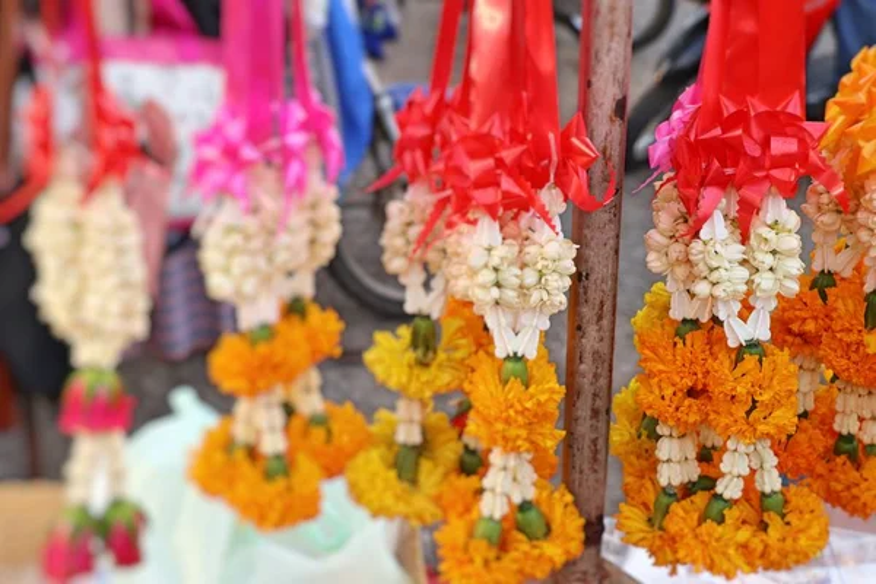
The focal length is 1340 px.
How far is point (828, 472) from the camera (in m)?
0.80
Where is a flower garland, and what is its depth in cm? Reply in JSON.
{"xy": [94, 329], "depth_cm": 62.9}
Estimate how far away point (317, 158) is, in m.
0.71
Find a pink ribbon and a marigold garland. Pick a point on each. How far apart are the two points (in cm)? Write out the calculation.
Pink ribbon: pixel (672, 132), depth ~ 73.6 cm
Marigold garland: pixel (726, 412), depth ~ 72.5 cm
Difference in the image plane ~ 15.5 cm
Depth difference = 73.6 - 72.5 = 1.1 cm
Total distance = sqrt(difference in the image plane**2 + depth difference**2) = sqrt(15.5**2 + 1.1**2) = 15.5 cm
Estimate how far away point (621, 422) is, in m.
0.80
